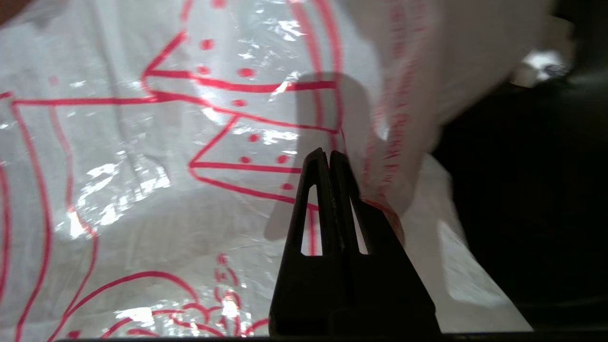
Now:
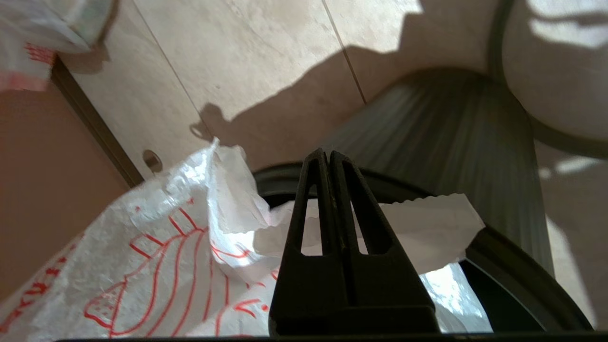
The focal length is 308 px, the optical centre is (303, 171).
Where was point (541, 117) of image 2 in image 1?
out of view
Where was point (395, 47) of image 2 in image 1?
out of view
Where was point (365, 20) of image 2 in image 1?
out of view
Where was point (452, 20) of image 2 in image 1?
out of view
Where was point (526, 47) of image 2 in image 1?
out of view
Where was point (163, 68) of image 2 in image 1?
out of view
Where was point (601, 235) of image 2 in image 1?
out of view
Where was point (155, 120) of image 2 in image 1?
out of view
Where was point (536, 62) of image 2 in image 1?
out of view
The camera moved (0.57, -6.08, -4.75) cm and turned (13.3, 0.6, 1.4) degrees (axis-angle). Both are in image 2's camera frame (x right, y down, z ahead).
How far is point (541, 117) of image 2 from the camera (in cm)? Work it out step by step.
Match in image 1: out of view, so can't triangulate
Depth by eye ≈ 33.7 cm
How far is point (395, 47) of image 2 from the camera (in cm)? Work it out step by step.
Match in image 1: out of view, so can't triangulate
Depth by eye ≈ 36.9 cm
